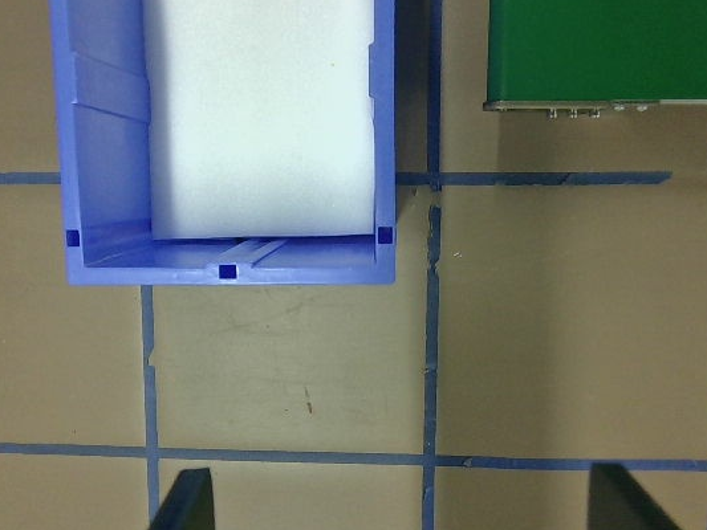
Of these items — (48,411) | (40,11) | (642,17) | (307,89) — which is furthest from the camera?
(48,411)

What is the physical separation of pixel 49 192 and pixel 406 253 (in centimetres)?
30.4

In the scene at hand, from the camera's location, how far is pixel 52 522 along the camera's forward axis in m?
0.56

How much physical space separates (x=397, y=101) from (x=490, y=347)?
0.703ft

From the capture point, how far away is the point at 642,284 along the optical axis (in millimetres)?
493

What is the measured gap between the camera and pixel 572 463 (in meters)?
0.52

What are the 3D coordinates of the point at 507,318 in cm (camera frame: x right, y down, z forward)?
(12.6, 4.4, 50.4)

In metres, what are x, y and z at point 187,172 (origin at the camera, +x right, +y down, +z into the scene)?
(-0.127, -0.071, 0.468)

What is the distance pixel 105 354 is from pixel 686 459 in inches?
19.63

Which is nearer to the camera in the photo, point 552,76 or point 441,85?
point 552,76

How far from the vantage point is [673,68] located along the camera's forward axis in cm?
40.3

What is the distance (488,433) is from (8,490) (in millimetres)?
434

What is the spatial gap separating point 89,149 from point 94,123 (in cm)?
1.9

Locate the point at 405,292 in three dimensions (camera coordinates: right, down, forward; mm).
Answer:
(43, 22, 506)

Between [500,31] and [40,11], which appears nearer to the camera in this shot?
[500,31]

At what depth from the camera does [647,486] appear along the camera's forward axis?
51.6 centimetres

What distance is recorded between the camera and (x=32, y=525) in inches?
22.06

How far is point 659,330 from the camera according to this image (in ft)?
1.63

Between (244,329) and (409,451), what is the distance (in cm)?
17.5

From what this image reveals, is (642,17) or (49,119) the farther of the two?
(49,119)

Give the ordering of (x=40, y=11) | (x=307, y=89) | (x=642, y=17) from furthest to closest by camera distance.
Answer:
(x=40, y=11) > (x=307, y=89) > (x=642, y=17)

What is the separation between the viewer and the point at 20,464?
55.2cm

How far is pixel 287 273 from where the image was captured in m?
0.37
